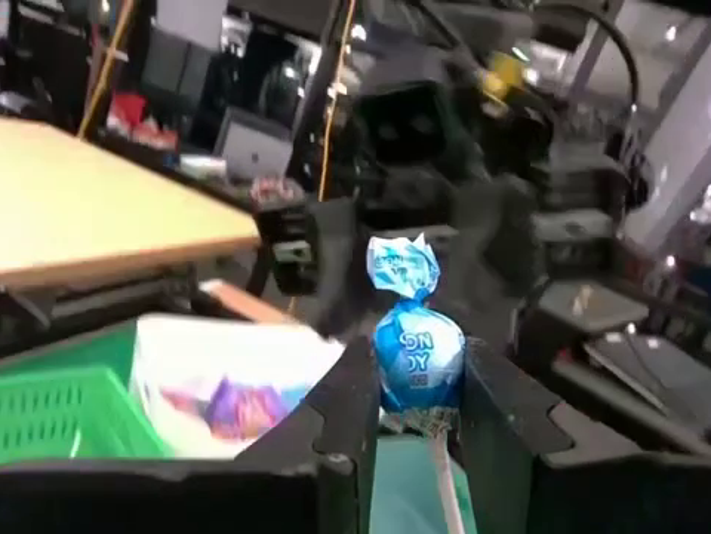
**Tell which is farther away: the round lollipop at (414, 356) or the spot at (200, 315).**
Seen from the camera, of the round lollipop at (414, 356) and the spot at (200, 315) the further one is the spot at (200, 315).

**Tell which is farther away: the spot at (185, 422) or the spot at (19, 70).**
Seen from the camera, of the spot at (185, 422) and the spot at (19, 70) the further one is the spot at (19, 70).

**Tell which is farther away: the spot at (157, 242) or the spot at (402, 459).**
Seen from the camera, of the spot at (157, 242) and the spot at (402, 459) the further one is the spot at (157, 242).

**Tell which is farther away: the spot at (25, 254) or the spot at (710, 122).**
Seen from the camera, of the spot at (25, 254) and the spot at (710, 122) the further one is the spot at (710, 122).

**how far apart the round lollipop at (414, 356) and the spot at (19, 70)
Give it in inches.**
The spot at (19, 70) lies at a distance from the round lollipop at (414, 356) of about 103.0 inches.

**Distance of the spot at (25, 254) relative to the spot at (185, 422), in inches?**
The vector from the spot at (185, 422) to the spot at (25, 254) has a length of 15.3 inches.

